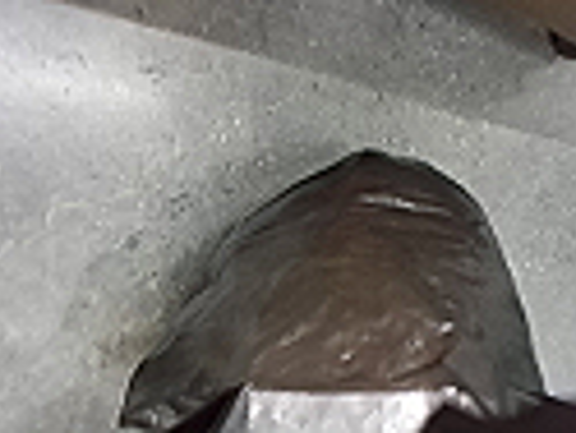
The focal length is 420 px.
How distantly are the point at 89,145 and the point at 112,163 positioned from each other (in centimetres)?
2.4

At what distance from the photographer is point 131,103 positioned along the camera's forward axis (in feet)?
1.274

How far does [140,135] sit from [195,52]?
10.0cm

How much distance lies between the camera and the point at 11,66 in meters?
0.343

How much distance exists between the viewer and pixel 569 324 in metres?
0.843

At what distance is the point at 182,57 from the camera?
41.0 centimetres

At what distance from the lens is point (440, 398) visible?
0.181 m

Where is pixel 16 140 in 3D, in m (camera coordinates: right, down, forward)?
(-0.217, -0.061, 0.345)

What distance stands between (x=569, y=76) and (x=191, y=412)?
0.918 meters

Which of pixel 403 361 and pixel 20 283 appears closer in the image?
pixel 403 361

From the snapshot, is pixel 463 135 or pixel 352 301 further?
pixel 463 135

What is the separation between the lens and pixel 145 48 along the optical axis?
393mm

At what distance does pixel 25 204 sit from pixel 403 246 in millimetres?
300

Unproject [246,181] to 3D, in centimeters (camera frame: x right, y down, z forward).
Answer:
(-4.4, -3.7, 44.8)

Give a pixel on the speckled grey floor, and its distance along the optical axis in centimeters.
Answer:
(16, 232), 34.7 centimeters

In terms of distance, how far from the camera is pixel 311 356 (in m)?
0.201

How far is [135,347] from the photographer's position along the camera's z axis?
0.398 m

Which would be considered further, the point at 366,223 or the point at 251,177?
the point at 251,177
